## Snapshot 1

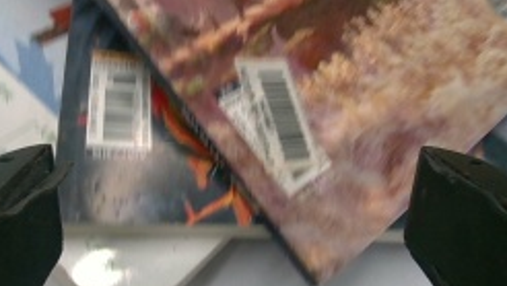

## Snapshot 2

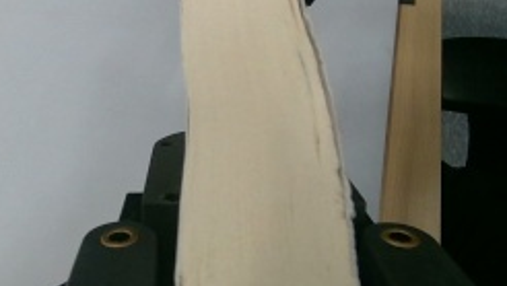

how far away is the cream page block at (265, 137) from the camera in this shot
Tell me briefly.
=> Approximately 7.5cm.
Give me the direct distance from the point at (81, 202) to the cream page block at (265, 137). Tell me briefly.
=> Looks like 30.6cm.
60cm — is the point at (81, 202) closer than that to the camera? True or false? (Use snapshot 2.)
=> True
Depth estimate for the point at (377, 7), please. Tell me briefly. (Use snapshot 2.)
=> 47.6cm from the camera.
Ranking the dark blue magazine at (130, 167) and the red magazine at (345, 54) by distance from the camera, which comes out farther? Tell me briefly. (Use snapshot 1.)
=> Farther: the red magazine
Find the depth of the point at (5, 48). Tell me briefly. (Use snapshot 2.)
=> 45.7cm or so.
